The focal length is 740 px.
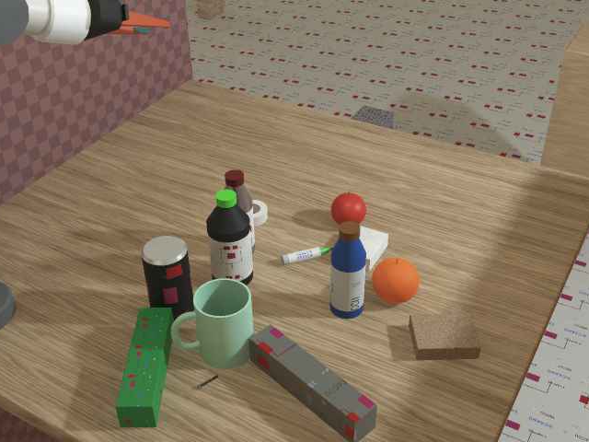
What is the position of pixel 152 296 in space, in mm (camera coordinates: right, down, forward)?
(-206, 109, 1065)

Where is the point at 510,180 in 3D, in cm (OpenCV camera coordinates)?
(40.1, -7.6, 139.4)

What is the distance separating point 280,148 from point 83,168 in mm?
395

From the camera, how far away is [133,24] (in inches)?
40.07

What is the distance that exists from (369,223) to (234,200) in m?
0.303

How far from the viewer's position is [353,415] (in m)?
0.900

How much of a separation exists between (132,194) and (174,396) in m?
0.503

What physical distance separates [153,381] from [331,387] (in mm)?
230

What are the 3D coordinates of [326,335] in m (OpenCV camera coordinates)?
(0.046, 0.166, 1.072)

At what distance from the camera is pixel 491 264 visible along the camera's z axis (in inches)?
47.11

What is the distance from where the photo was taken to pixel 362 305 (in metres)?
1.101

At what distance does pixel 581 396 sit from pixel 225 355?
1401mm

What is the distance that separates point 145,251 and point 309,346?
26.9 cm

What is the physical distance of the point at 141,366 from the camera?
972 millimetres

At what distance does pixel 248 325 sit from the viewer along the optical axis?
0.999m

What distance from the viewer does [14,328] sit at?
108.9 centimetres

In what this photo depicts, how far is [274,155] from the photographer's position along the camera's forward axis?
1479 mm

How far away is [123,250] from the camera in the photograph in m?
1.238
